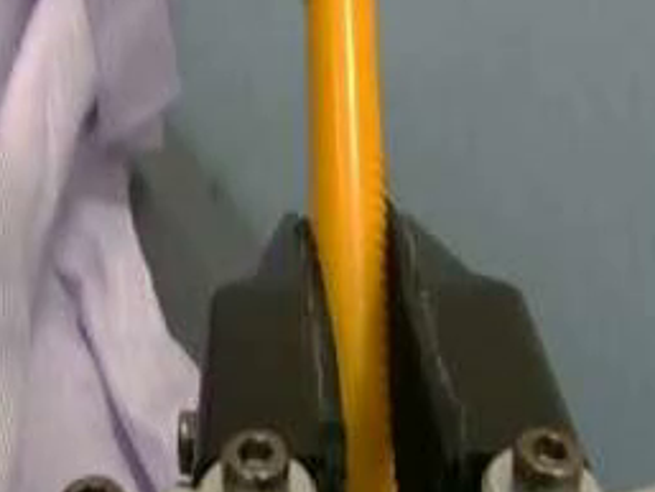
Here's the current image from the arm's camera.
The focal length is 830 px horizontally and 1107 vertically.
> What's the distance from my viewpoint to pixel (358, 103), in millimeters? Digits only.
126
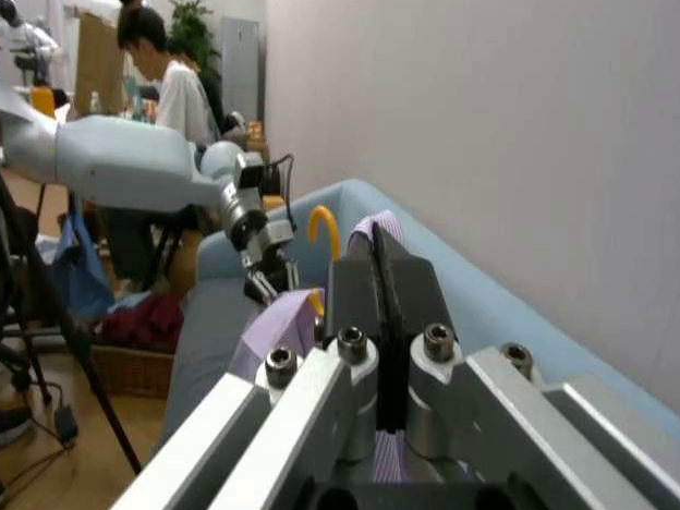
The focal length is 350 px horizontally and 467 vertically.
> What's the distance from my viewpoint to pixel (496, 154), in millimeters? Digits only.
781
